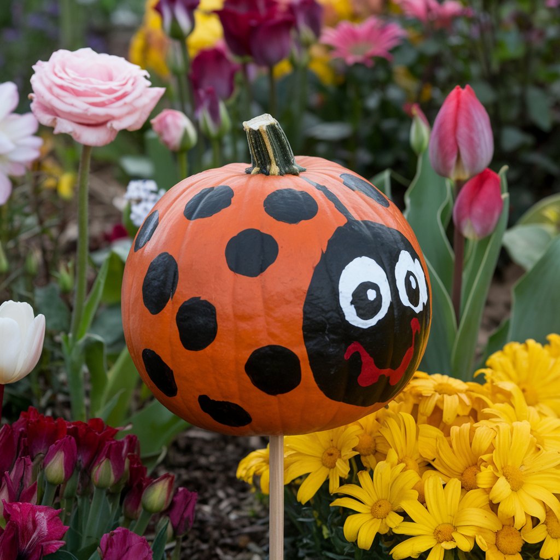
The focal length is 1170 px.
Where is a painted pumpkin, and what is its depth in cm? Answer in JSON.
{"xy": [274, 295], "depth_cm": 67.8}
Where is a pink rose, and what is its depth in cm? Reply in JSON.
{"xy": [91, 95], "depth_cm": 80.7}
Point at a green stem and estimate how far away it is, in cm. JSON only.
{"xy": [81, 246], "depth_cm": 88.0}
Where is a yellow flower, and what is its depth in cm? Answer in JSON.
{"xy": [376, 501], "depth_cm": 73.7}
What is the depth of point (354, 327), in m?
0.689
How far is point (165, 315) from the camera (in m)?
0.700
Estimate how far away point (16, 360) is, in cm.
71.0
